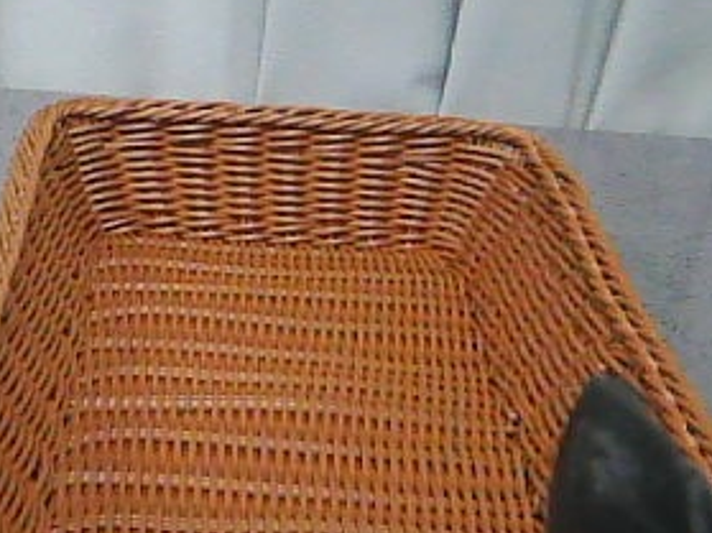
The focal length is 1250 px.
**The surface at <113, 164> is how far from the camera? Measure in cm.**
I'd estimate 57.6 centimeters.

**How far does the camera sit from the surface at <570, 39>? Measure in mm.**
781 millimeters, roughly.

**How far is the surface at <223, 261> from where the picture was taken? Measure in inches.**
Roughly 22.7 inches.

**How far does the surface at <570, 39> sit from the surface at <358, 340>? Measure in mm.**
Approximately 328 millimeters.

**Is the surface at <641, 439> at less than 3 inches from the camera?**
no

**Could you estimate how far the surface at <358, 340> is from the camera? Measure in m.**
Looks like 0.531 meters.

